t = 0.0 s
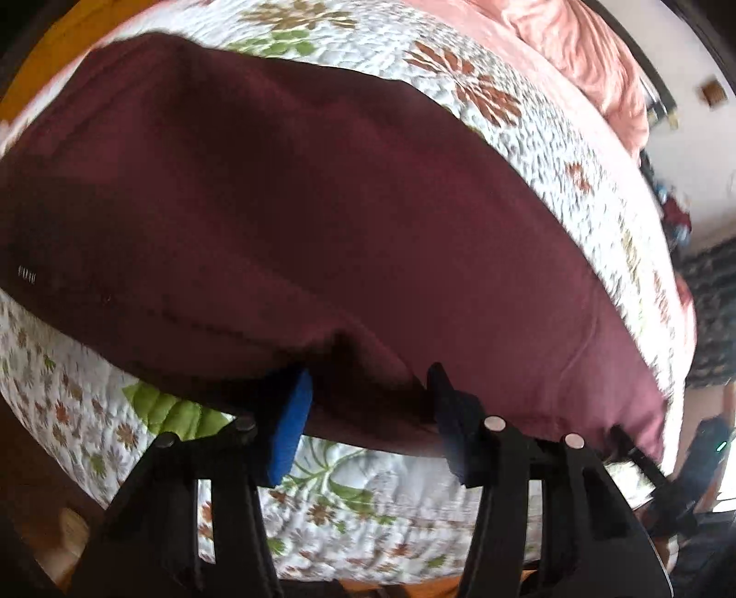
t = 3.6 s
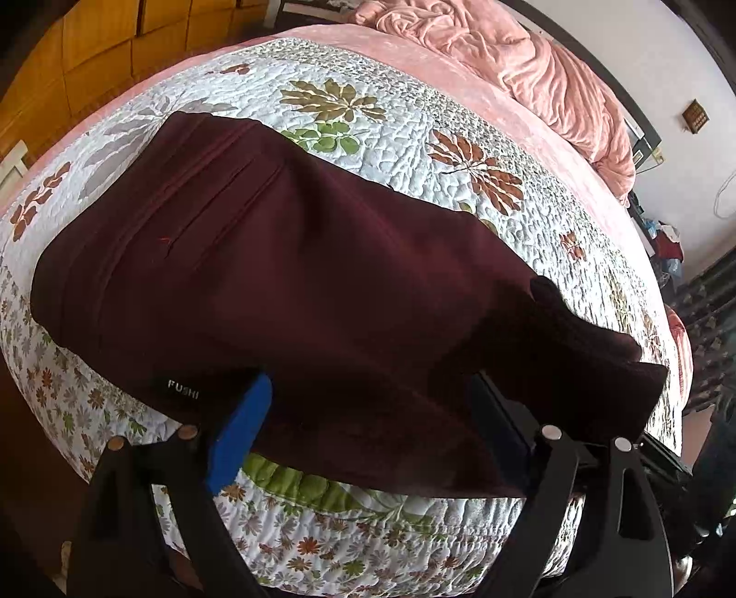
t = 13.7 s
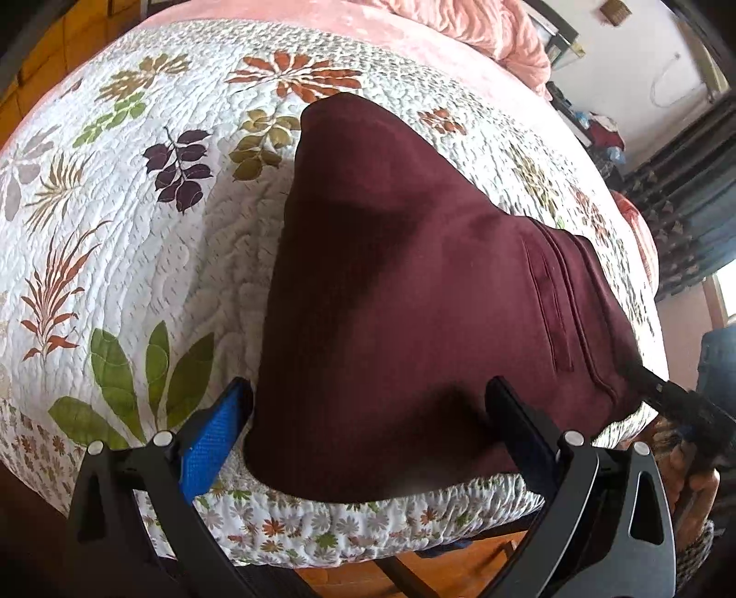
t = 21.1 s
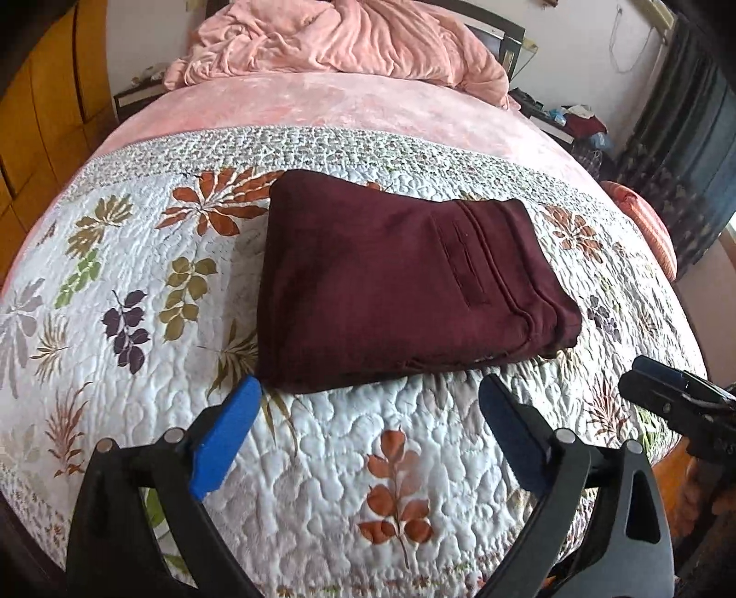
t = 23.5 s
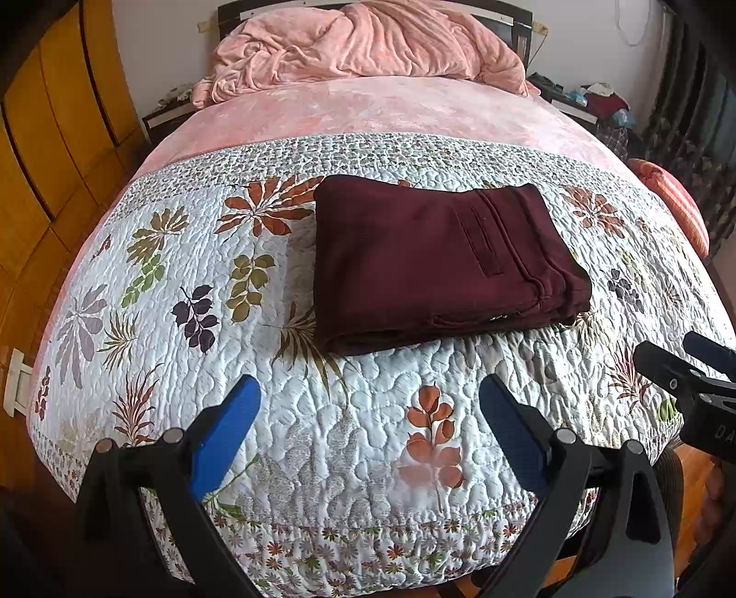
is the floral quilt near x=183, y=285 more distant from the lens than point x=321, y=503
yes
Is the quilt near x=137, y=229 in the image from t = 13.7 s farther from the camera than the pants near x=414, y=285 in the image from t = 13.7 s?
yes
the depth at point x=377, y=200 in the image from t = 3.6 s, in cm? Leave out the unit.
20.9
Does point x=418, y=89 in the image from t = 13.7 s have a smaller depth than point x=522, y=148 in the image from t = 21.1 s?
yes
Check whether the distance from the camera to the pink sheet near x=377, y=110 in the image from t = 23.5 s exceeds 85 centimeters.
no
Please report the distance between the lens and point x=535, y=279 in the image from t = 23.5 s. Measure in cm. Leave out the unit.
23.3
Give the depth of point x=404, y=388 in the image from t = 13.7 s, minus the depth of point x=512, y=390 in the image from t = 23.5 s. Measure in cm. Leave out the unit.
-13.9
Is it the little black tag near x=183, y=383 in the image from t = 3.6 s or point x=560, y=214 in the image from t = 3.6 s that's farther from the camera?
point x=560, y=214 in the image from t = 3.6 s
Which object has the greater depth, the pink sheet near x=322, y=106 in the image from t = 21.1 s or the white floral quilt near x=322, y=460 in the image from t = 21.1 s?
pink sheet
